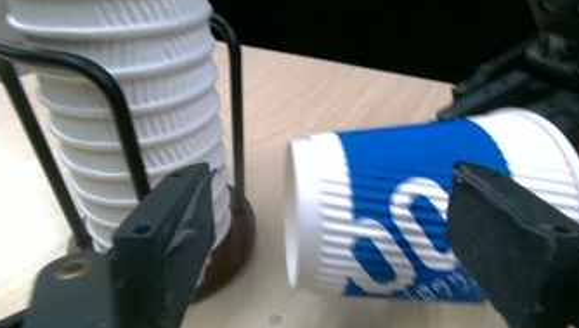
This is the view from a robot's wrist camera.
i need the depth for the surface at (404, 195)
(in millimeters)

116

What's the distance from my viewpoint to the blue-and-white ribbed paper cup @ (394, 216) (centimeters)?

11.5

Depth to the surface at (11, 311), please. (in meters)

0.190

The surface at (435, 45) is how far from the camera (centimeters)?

101.6

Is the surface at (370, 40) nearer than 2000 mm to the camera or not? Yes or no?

Yes

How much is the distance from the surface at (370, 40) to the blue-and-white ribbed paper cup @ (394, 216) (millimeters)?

1055

